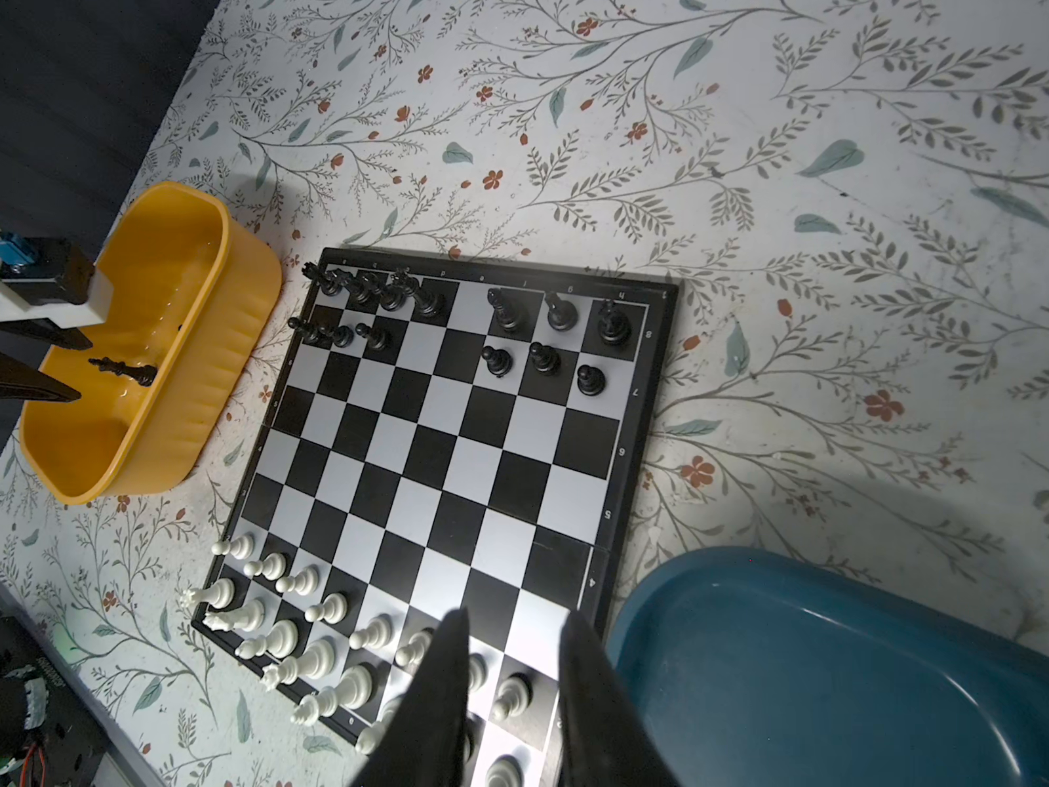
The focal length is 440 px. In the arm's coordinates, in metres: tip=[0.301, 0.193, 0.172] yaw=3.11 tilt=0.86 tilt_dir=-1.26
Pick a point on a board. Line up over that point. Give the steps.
Board: pixel (446, 443)
Spot straight below the gripper: (615, 581)
Error right in the picture ≈ -0.098 m
Error up in the picture ≈ 0.073 m
Picture right, in the arm's axes = (cos(yaw), sin(yaw)) = (cos(3.11), sin(3.11)) = (-1.000, 0.032)
Picture up, in the arm's axes = (-sin(yaw), cos(yaw)) = (-0.032, -1.000)
Move = error right × picture right + error up × picture up = -0.098 × (-1.000, 0.032) + 0.073 × (-0.032, -1.000) = (0.096, -0.076) m
Goal = tip + move = (0.301, 0.193) + (0.096, -0.076) = (0.397, 0.117) m
Distance to move = √(0.096² + (-0.076)²) = 0.122 m
Lined up to begin with (within 0.02 m)? 0.122 ≥ 0.02, so no
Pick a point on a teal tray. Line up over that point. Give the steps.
Teal tray: pixel (863, 681)
Spot straight below the gripper: (615, 581)
Error right in the picture ≈ 0.101 m
Error up in the picture ≈ -0.036 m
Picture right, in the arm's axes = (cos(yaw), sin(yaw)) = (cos(3.11), sin(3.11)) = (-1.000, 0.032)
Picture up, in the arm's axes = (-sin(yaw), cos(yaw)) = (-0.032, -1.000)
Move = error right × picture right + error up × picture up = 0.101 × (-1.000, 0.032) + (-0.036) × (-0.032, -1.000) = (-0.100, 0.039) m
Goal = tip + move = (0.301, 0.193) + (-0.100, 0.039) = (0.201, 0.232) m
Distance to move = √((-0.100)² + 0.039²) = 0.107 m
Lined up to begin with (within 0.02 m)? 0.107 ≥ 0.02, so no
